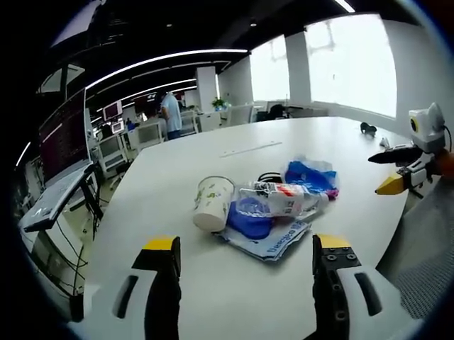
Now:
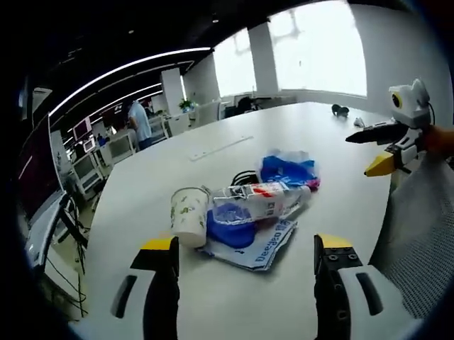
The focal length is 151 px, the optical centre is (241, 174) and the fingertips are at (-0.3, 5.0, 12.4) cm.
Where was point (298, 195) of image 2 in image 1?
[316, 200]
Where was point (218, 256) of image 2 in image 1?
[233, 242]
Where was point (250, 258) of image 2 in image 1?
[262, 249]
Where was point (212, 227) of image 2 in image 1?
[232, 217]
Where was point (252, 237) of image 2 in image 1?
[268, 231]
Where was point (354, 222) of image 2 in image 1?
[364, 234]
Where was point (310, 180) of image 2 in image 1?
[330, 189]
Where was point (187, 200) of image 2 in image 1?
[215, 187]
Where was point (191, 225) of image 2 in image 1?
[215, 209]
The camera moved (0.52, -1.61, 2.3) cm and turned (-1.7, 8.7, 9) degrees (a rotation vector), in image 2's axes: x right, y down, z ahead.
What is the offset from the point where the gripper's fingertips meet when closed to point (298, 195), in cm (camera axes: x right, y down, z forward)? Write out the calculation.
Same point in image 1: (316, 200)
Lens distortion: small
Without the rotation = (316, 200) rotated by (1.7, -8.7, -9) degrees = (292, 184)
Disparity in y = 184 - 195 = -11 px
Pixels from centre = 184 - 174 = 10 px
Depth = (focal length * move down - pixels from centre * move ahead) / disparity = (151 * (-1.61) - 10 * 2.3) / (-11) = (-243.11 - 23) / (-11) = -266.11 / (-11) = 24.2 cm
Right of the camera: about 9.6 cm
Down from the camera: about 3.6 cm
From the fingertips = (right, down, depth) - fingertips = (9.6, 3.6, 24.2) - (-0.3, 5.0, 12.4) = (9.9, -1.4, 11.8) cm
Is that point where the fingertips would close? no
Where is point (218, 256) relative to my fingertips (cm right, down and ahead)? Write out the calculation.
Same point in image 1: (233, 242)
Lens distortion: too large to triangulate
Depth: about 19.5 cm
Right of the camera: about -3.3 cm
Down from the camera: about 11.9 cm
From the fingertips = (right, down, depth) - fingertips = (-3.3, 11.9, 19.5) - (-0.3, 5.0, 12.4) = (-3.0, 6.9, 7.1) cm
Is that point where the fingertips would close? no
